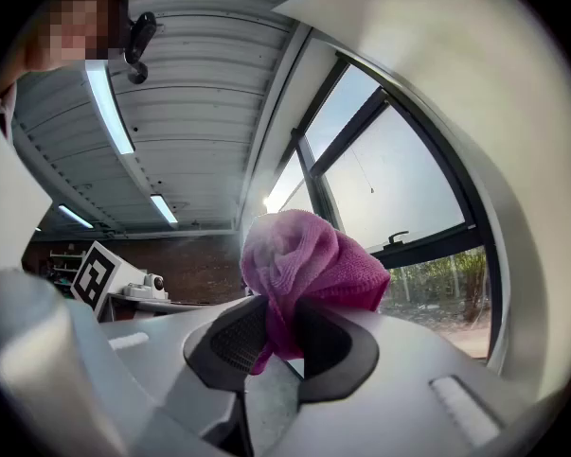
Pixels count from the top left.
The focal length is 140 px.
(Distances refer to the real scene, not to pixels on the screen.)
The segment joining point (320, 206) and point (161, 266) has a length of 461 centimetres.
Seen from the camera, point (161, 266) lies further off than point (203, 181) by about 100 centimetres.
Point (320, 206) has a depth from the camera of 114 centimetres.
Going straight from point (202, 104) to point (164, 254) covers 403 centimetres.
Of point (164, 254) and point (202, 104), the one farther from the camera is point (164, 254).
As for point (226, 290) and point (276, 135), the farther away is point (226, 290).
